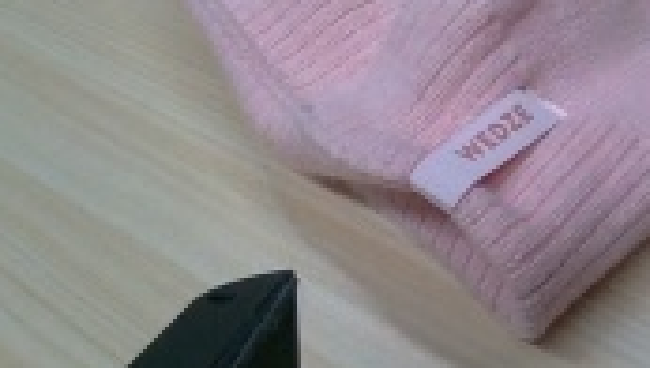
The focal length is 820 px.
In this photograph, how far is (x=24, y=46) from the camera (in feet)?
0.855

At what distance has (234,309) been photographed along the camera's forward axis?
0.293 feet

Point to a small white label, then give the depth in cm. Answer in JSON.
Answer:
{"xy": [482, 148], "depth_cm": 14.7}

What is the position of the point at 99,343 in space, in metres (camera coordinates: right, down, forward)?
(-0.046, 0.034, 0.180)

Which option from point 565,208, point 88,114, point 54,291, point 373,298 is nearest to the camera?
point 565,208

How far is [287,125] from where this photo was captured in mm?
178

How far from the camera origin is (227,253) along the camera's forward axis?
0.613 feet

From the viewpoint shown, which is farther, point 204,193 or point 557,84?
point 204,193

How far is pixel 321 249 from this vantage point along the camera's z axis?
7.08 inches

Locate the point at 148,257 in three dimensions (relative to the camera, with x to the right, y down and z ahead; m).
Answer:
(-0.038, 0.017, 0.193)

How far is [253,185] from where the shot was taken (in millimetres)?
198

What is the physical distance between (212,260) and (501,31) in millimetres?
80

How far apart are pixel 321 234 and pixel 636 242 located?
6.9 cm

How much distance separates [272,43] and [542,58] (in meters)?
0.061

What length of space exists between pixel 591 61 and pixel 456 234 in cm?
4.7

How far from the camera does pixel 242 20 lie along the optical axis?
0.196 meters

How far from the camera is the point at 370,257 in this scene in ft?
0.573
